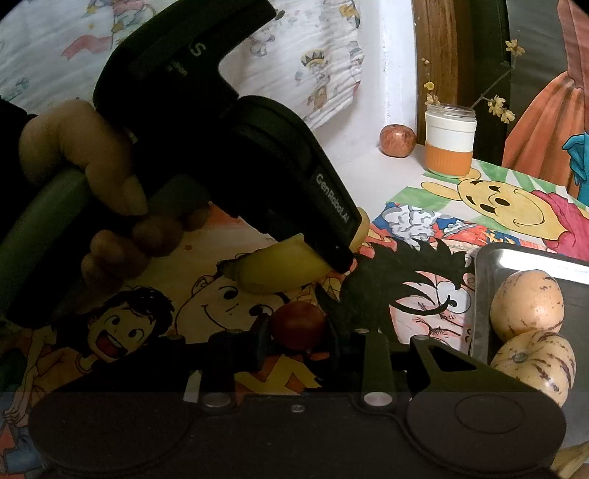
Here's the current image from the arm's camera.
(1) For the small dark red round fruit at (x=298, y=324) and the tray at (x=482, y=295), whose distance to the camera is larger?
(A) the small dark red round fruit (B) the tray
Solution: (B)
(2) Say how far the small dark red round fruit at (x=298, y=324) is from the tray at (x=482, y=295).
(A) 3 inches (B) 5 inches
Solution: (B)
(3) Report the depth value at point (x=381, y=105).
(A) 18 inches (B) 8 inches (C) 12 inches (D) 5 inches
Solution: (A)
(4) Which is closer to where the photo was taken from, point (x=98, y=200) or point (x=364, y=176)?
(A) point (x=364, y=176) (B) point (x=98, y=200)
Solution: (B)
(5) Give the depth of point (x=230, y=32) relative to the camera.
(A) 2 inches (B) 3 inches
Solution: (B)
